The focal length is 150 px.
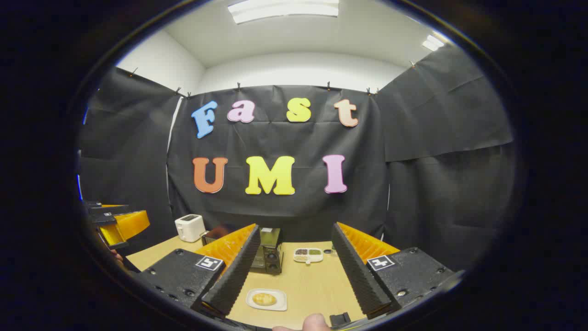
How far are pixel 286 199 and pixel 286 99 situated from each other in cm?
91.7

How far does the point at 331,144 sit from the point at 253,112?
0.682 metres

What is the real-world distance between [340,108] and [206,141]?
1151 millimetres

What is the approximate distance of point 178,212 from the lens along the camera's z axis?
3.004ft

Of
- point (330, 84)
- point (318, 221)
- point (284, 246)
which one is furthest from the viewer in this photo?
point (330, 84)

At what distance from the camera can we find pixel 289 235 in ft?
3.212

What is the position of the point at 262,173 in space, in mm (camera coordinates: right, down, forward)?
(-239, 35, 1050)

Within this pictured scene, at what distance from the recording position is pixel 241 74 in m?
1.146

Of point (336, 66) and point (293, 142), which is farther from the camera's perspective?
point (336, 66)

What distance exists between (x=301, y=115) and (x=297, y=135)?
0.666ft

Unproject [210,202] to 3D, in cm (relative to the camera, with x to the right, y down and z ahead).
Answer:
(-66.5, 29.2, 97.5)

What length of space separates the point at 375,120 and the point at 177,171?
1.776 m

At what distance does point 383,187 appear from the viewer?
38.94 inches

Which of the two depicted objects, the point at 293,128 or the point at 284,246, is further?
the point at 293,128

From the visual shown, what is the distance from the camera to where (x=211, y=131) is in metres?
1.012

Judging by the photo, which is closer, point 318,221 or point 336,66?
point 318,221

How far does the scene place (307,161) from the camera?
3.492 feet

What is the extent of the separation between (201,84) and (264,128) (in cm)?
103.6

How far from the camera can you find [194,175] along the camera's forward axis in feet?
3.217

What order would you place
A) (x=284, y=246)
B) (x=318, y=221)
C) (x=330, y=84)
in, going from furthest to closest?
(x=330, y=84), (x=318, y=221), (x=284, y=246)

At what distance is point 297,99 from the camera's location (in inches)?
43.84

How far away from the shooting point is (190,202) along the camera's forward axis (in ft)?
3.084

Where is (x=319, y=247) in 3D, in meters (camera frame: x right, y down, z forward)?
(0.140, 0.536, 0.759)
